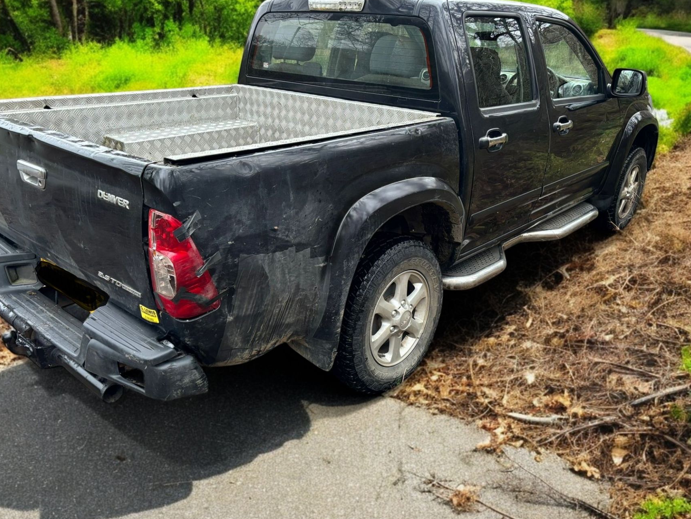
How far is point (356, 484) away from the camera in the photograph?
3026 millimetres

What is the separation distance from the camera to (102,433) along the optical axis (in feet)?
10.9

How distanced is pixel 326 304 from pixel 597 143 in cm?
313

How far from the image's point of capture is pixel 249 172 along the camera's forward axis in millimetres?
2600

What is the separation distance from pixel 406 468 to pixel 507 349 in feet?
4.25

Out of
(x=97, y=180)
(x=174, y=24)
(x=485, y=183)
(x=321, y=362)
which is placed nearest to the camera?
(x=97, y=180)

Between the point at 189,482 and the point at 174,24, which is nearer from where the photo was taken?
the point at 189,482

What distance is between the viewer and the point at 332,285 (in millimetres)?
3067

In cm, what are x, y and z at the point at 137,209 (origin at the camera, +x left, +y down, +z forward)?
(81, -19, 251)

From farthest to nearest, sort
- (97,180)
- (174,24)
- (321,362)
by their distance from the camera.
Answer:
(174,24), (321,362), (97,180)

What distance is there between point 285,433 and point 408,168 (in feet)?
4.98

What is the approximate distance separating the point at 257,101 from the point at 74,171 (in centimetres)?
216

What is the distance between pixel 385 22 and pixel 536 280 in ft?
7.58

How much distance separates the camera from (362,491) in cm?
298

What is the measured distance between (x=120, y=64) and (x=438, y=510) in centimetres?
1302

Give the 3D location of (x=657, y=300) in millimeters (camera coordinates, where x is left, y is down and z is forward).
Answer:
(-2147, 283, 4455)

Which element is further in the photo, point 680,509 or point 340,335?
point 340,335

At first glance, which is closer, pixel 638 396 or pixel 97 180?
pixel 97 180

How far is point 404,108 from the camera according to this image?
3827 millimetres

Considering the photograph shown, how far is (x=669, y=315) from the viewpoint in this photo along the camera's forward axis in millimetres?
4248

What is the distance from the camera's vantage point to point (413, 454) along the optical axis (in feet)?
10.6

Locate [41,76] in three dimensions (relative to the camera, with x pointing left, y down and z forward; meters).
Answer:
(6.36, -3.84, 13.58)

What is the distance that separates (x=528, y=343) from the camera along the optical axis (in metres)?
4.18
